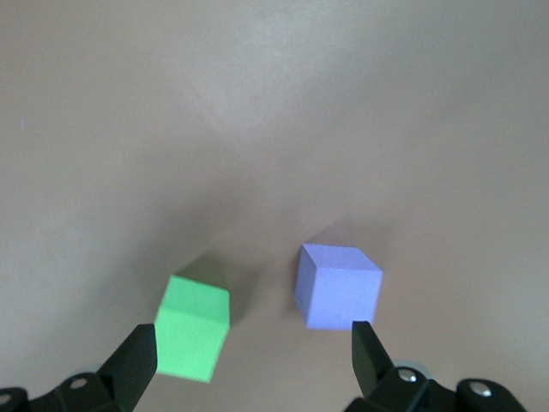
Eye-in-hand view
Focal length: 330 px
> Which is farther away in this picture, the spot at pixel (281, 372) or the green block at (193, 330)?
spot at pixel (281, 372)
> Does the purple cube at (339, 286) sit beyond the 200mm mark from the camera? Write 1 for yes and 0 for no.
1
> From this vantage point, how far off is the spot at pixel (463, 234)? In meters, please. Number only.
0.361
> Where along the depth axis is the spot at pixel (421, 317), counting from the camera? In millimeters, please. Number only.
380
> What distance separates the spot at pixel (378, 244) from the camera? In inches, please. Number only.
13.8
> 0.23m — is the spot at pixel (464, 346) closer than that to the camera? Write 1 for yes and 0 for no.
0
